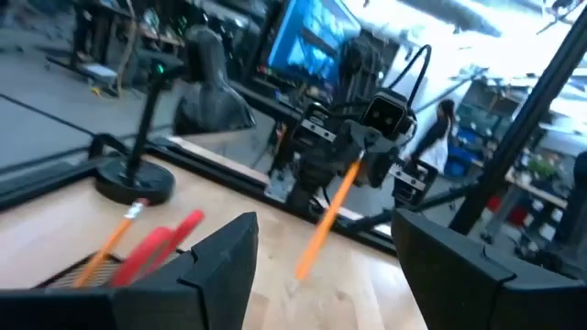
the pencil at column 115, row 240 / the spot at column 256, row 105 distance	1045 mm.
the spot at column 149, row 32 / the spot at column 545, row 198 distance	5398 mm.
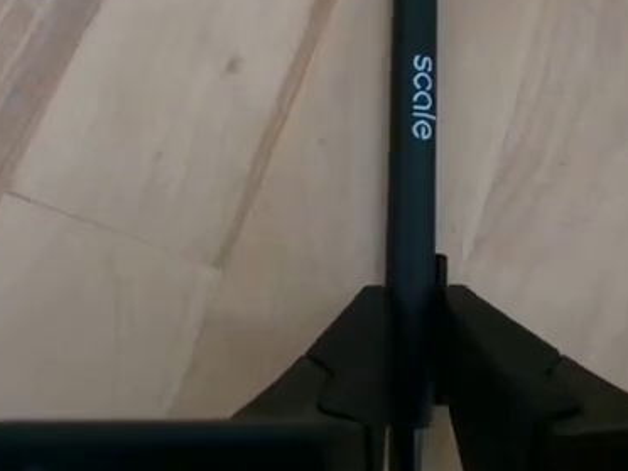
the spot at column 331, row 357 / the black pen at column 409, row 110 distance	51 mm.
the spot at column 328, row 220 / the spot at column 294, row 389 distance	44 mm.
